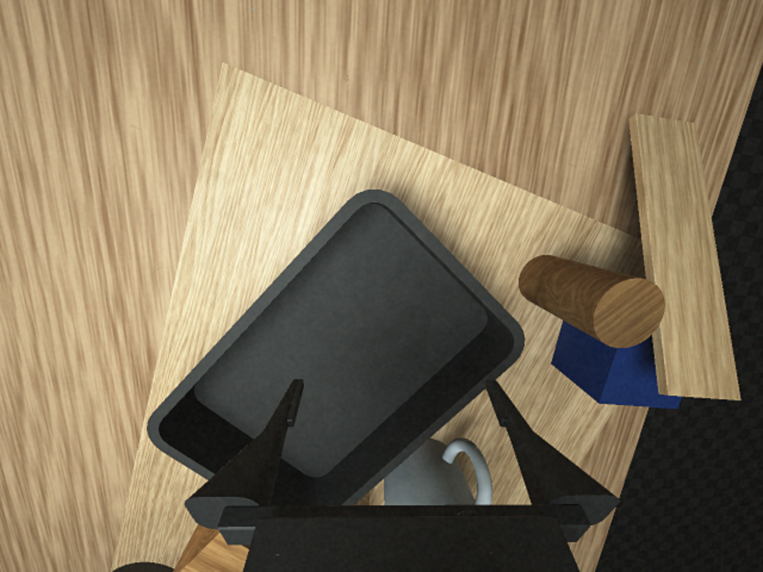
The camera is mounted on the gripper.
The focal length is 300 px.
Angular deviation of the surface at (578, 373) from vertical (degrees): 0
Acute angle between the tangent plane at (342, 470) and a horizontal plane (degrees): 89
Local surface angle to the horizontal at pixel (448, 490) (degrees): 88
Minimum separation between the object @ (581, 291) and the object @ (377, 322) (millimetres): 25
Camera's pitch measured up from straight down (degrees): 15
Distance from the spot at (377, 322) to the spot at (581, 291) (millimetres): 142
